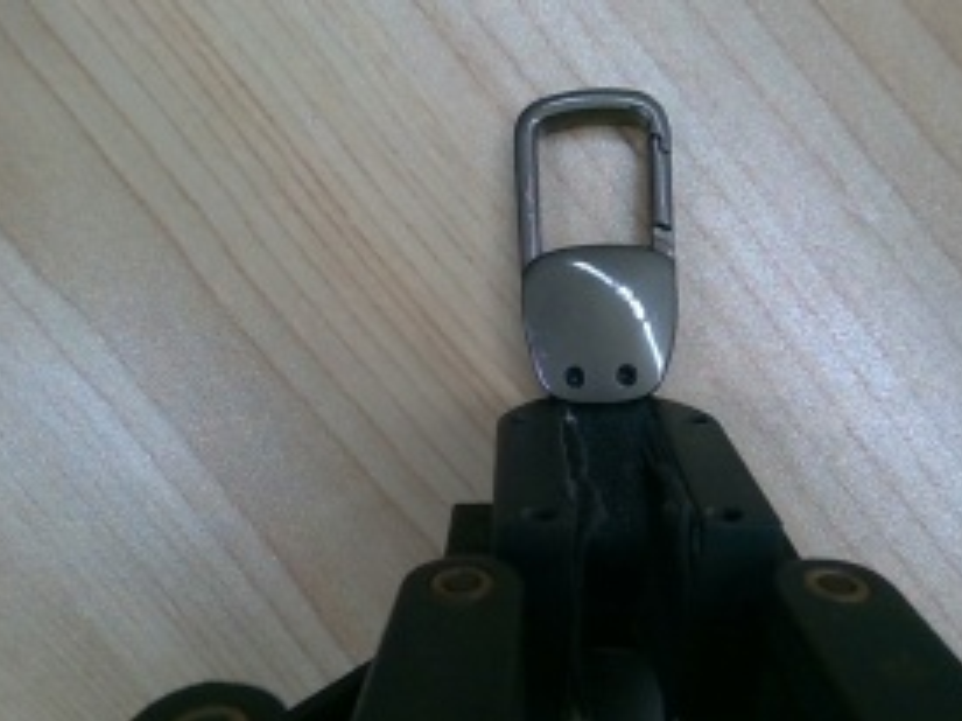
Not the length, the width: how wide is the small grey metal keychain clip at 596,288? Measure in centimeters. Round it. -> ~2 centimeters
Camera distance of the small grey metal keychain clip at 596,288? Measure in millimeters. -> ~83 millimeters
